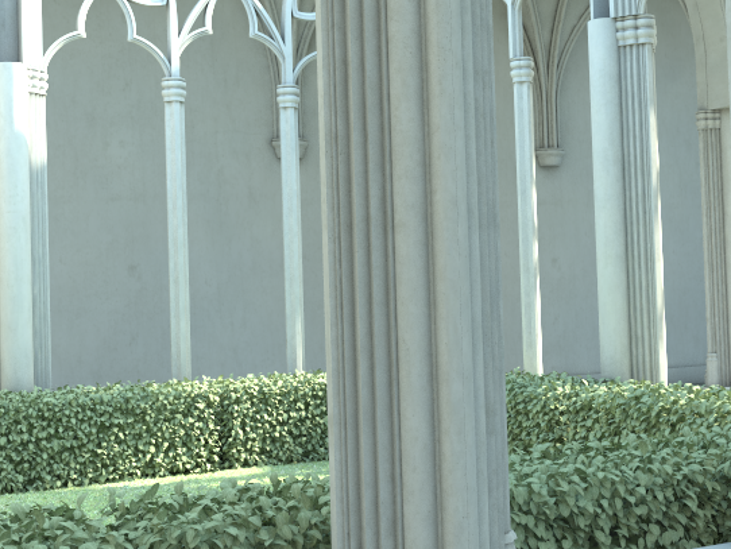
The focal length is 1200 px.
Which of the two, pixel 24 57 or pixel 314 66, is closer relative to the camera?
pixel 24 57

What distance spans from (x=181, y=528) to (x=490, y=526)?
1102mm

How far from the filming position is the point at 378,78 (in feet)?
13.6

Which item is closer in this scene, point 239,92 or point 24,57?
point 24,57

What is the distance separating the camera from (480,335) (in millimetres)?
4198

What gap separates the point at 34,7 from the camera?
12063mm

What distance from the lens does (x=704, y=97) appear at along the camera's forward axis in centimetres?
1582

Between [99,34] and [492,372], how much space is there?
1343cm

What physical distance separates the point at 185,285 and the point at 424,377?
8865 millimetres

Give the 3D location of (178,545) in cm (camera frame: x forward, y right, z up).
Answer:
(435, -66, -97)

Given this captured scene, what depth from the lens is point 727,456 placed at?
215 inches

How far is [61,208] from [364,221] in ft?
42.1

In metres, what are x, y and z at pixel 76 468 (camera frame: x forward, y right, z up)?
(11.24, -2.64, -1.78)

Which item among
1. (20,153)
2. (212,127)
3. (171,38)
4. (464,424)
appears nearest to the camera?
(464,424)

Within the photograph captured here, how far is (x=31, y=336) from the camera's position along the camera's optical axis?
11779 millimetres

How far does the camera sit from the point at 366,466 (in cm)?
412

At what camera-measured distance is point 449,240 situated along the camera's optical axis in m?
4.04

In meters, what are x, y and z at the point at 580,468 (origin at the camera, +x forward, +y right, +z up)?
(5.13, 0.93, -0.84)

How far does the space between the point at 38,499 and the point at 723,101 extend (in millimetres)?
9996

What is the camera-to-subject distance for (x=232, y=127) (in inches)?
684

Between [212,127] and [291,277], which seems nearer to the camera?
[291,277]

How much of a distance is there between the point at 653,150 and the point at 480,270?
6.36m

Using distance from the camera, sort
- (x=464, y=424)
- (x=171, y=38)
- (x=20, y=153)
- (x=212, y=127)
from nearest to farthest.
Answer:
1. (x=464, y=424)
2. (x=20, y=153)
3. (x=171, y=38)
4. (x=212, y=127)
